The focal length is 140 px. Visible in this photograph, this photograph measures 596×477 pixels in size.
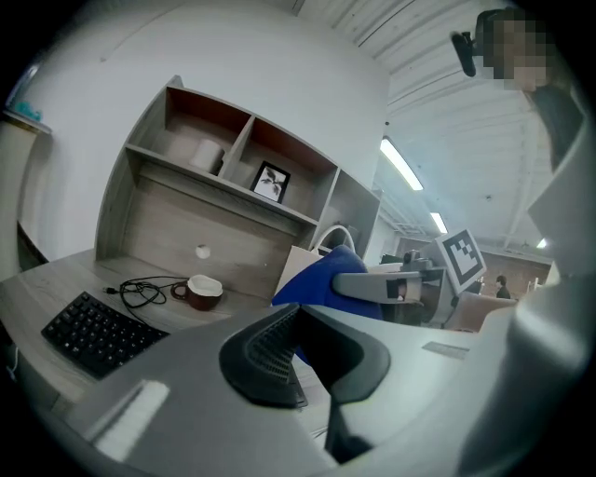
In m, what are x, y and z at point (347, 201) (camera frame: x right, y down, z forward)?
(0.238, -0.167, 0.630)

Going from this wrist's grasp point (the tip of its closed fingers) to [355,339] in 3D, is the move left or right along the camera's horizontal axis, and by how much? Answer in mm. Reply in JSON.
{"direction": "right", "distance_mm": 20}

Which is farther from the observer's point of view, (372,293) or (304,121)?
(304,121)

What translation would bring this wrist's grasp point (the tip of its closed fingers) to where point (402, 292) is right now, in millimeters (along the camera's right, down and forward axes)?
(106, 6, 16)

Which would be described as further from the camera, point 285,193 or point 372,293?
point 285,193

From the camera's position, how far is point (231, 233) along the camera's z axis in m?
0.46

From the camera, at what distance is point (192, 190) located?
376 mm

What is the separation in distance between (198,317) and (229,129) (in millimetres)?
593

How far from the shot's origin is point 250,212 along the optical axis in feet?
1.51

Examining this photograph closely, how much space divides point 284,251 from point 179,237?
385mm

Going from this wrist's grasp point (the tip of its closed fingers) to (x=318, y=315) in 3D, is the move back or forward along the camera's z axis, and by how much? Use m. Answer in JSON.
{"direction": "back", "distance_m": 0.023}

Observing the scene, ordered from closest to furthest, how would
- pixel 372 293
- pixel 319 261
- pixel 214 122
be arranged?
1. pixel 372 293
2. pixel 319 261
3. pixel 214 122

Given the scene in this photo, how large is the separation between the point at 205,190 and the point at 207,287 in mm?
297

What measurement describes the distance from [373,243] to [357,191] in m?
4.51

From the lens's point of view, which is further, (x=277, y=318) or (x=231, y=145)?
(x=231, y=145)

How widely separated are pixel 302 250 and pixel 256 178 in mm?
286

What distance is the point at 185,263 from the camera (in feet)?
1.35

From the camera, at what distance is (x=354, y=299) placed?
155mm

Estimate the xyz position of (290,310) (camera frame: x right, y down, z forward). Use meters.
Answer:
(-0.005, 0.054, 0.096)

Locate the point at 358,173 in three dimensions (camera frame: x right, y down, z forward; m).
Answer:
(0.328, -0.338, 0.677)

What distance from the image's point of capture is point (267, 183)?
45.7 centimetres

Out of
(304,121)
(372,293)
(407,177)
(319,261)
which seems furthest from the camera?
(407,177)

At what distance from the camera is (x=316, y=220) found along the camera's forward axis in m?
0.45

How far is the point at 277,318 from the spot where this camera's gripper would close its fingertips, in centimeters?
3.3

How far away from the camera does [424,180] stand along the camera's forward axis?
2.08 metres

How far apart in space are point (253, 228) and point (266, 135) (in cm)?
32.0

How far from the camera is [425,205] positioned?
8.917 ft
